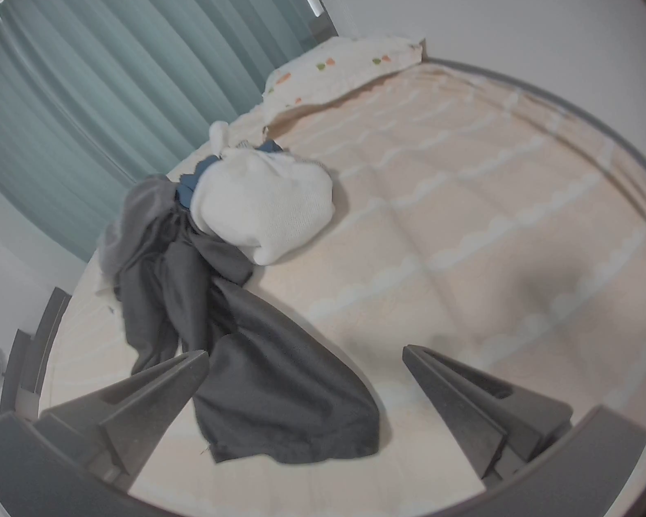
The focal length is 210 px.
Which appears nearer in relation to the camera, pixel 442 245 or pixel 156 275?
pixel 442 245

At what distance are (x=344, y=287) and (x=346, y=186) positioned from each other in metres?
0.129

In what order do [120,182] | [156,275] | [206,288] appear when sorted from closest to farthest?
1. [206,288]
2. [156,275]
3. [120,182]

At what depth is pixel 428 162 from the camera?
218 mm

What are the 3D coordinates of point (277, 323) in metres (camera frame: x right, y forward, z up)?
(-0.035, 0.163, -0.052)

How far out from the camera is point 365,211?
214 mm

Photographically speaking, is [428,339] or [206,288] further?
[206,288]

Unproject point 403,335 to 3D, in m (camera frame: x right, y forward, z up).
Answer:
(0.056, 0.139, -0.053)

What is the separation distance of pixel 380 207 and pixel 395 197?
20 millimetres

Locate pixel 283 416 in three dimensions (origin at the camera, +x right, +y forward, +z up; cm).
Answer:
(-2.3, 12.0, -10.4)

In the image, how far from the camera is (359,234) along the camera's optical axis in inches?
7.94

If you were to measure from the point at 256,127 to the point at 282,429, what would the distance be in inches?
28.51

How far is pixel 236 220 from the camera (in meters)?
0.193

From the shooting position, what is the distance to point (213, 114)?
1.074 metres

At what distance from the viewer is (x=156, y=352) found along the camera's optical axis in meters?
0.196

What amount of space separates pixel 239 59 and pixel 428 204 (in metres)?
1.414

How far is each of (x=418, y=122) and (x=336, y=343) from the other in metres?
0.314

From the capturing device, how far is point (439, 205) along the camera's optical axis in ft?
0.600

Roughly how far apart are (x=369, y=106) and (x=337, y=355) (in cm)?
42.4

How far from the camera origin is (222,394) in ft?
0.451

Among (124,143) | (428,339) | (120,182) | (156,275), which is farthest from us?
(120,182)

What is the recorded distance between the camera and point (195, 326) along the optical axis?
0.166 m

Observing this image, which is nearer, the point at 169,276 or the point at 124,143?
the point at 169,276
